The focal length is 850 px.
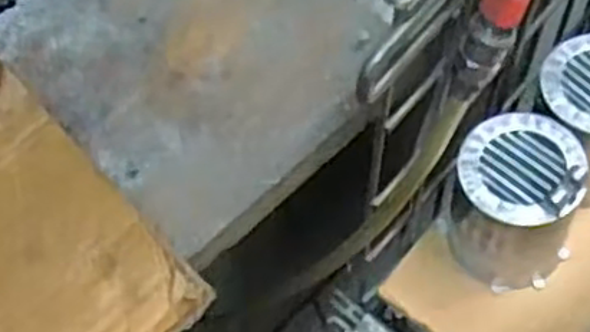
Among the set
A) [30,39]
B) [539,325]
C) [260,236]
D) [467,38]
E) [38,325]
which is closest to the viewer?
[38,325]

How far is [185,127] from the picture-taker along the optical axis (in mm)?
443

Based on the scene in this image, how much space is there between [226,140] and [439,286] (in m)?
0.29

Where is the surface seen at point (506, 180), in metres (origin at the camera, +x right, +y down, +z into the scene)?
(0.144, 0.010, 0.578)

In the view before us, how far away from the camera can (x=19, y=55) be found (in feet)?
1.57

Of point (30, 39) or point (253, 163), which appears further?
point (30, 39)

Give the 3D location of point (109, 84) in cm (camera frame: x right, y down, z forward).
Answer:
(-10.0, -4.4, 46.3)

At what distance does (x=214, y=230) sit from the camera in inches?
16.45

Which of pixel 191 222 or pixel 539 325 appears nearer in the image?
pixel 191 222

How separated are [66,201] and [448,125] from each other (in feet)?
0.71

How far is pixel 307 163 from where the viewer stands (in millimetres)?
431

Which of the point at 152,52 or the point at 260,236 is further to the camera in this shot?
the point at 260,236

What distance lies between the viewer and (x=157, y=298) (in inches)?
15.44

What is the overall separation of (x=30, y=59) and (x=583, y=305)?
0.43m

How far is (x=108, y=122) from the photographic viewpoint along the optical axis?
0.45 meters

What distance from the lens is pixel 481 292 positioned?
657 mm

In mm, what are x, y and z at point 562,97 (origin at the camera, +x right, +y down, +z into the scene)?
(192, -50, 610)

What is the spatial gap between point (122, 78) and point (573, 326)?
0.39 meters

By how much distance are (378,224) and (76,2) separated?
228mm

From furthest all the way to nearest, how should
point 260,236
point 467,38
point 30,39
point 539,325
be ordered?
point 260,236
point 539,325
point 30,39
point 467,38

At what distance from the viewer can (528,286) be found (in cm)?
65.2

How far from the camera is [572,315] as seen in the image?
0.64 m

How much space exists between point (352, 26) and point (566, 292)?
1.022 ft
